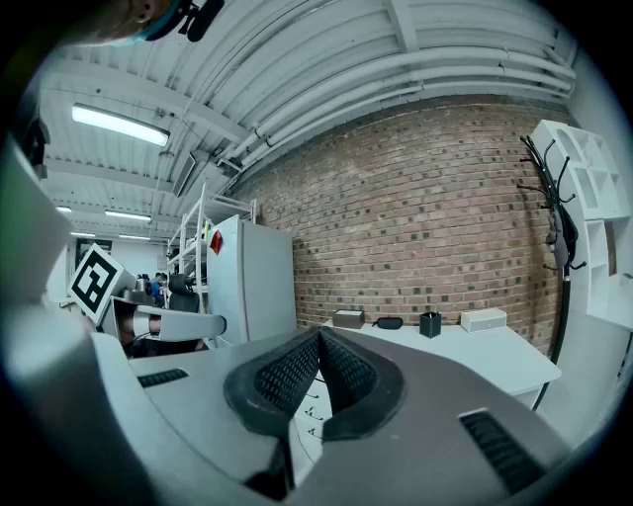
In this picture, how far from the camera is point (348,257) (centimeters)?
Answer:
~110.4 cm
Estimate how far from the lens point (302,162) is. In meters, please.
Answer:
~1.395 m
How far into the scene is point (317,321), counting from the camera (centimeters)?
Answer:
~120.2 cm
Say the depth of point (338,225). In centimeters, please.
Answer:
~115.6 cm
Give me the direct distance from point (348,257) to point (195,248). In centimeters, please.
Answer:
~139.0 cm
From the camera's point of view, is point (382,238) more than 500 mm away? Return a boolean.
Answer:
true
